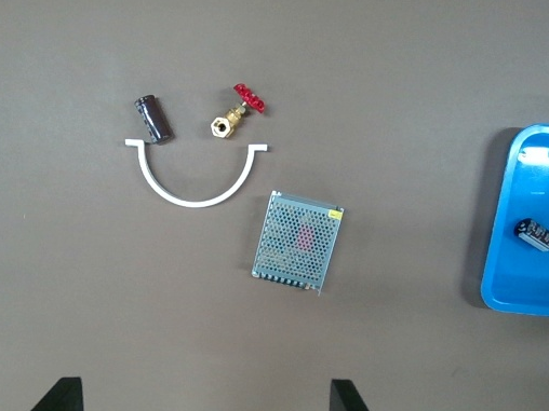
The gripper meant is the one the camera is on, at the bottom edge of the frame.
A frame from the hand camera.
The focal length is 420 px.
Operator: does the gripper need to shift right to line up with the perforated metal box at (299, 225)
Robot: yes
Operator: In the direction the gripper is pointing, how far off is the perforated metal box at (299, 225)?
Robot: Roughly 42.7 cm ahead of the tips.
